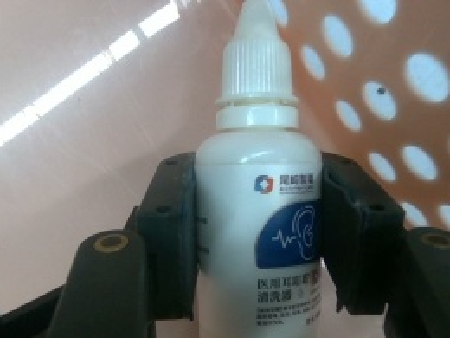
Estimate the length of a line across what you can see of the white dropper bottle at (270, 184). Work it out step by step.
True span ≈ 2.6 cm
Edges: (198, 184), (319, 184)
Span in pixels = 319 − 198 = 121 px
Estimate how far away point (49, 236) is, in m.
0.11
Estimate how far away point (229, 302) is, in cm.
8.0
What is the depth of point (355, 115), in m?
0.09
